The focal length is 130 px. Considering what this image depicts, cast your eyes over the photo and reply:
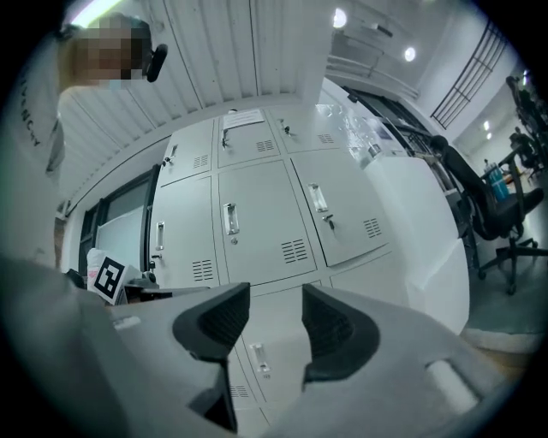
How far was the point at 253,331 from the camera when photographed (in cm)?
30.3

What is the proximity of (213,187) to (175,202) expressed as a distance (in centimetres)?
17.5

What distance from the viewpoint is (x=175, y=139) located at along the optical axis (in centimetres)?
57.4

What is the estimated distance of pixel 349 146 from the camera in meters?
0.540

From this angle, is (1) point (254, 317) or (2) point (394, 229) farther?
(2) point (394, 229)

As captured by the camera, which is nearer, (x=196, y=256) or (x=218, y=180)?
(x=196, y=256)

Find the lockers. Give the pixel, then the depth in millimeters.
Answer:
[256,223], 408 millimeters

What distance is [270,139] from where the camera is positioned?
536 mm

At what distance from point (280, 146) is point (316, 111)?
41.7cm

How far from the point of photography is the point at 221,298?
0.248 ft

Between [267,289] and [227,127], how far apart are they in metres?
0.753

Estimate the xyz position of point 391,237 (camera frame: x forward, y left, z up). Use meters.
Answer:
(0.379, -0.432, -0.068)

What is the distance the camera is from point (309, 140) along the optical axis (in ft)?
1.744

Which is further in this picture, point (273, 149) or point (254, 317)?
point (273, 149)

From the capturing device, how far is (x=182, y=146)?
0.547m

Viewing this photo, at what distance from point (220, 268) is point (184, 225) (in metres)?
0.208

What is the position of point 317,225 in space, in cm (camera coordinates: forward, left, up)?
(40.2, -13.6, -2.1)

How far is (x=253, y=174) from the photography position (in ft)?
1.543
